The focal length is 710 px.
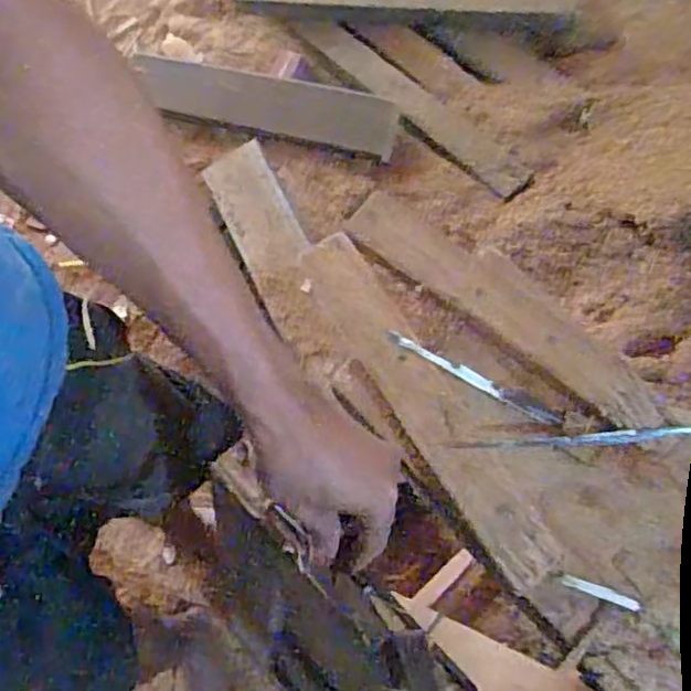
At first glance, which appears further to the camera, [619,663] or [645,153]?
[645,153]

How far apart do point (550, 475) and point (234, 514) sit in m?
0.217

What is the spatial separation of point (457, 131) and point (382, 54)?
0.240 m

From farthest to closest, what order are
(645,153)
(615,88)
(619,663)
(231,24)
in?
1. (231,24)
2. (615,88)
3. (645,153)
4. (619,663)

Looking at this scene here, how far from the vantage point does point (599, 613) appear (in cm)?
41.0

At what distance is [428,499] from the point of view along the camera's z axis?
1.418 feet

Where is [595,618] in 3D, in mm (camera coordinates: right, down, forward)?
(144, 157, 409)

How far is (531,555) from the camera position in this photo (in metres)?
0.401

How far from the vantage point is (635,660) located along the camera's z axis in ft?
1.324

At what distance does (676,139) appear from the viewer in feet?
3.977

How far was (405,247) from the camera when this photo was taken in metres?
0.462

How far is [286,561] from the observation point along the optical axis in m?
0.487

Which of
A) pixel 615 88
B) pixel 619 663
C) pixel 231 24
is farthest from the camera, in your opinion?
pixel 231 24

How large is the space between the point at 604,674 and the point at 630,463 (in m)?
0.122

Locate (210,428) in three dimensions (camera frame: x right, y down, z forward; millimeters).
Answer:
(-97, 59, 507)

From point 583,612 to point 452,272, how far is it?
0.710ft

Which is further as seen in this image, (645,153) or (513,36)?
(513,36)

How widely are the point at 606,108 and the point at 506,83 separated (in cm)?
20.6

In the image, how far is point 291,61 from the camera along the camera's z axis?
149.6 centimetres

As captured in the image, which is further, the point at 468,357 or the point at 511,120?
the point at 511,120

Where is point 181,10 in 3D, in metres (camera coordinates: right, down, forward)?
(-0.364, -0.744, 1.580)

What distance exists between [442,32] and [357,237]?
114.1cm

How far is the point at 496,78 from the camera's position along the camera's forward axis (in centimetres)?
142.7
